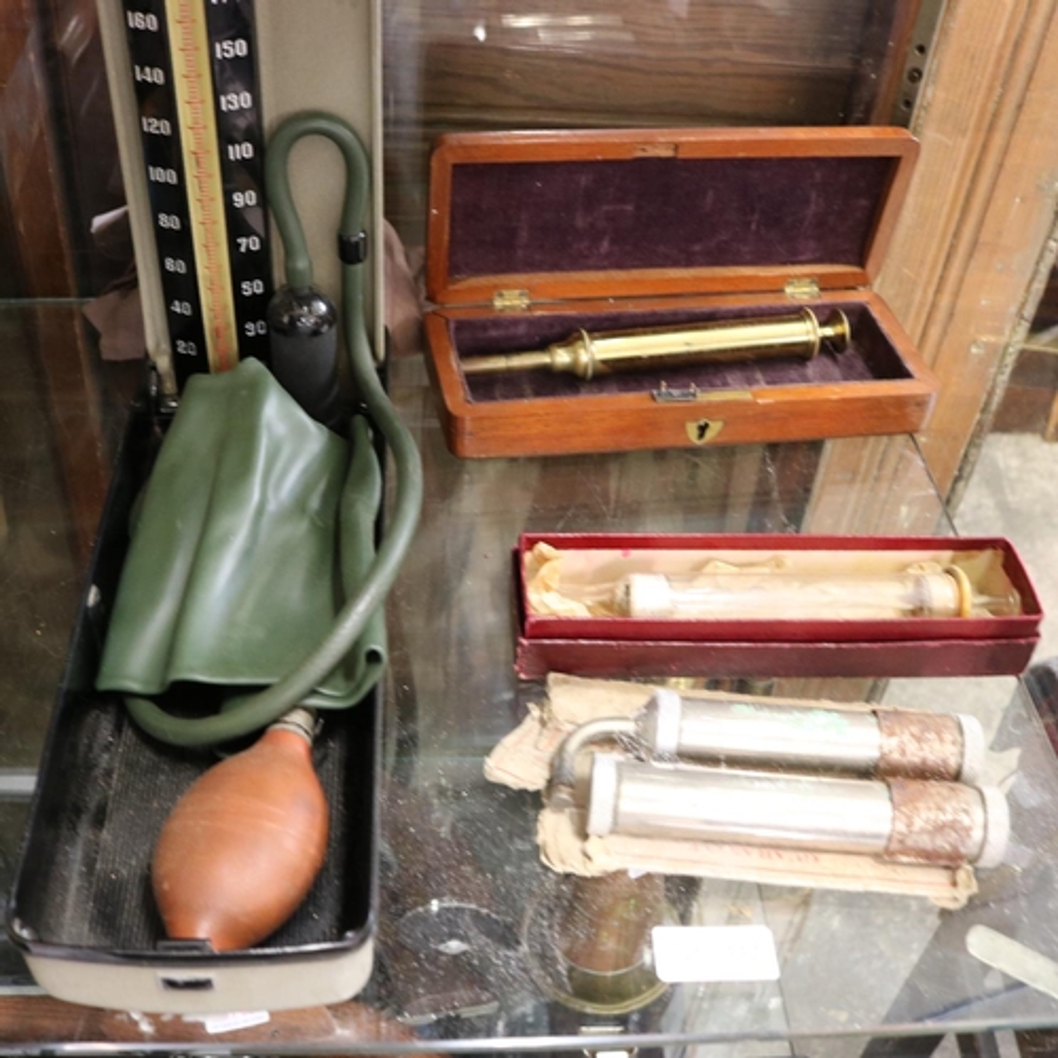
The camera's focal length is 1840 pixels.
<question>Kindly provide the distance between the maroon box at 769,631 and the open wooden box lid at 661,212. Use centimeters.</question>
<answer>18.2 cm</answer>
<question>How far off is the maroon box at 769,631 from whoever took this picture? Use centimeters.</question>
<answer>57.5 cm</answer>
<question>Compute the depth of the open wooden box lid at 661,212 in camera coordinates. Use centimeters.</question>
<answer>67.8 cm</answer>
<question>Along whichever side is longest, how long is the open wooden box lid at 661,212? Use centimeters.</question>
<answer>17.2 cm</answer>
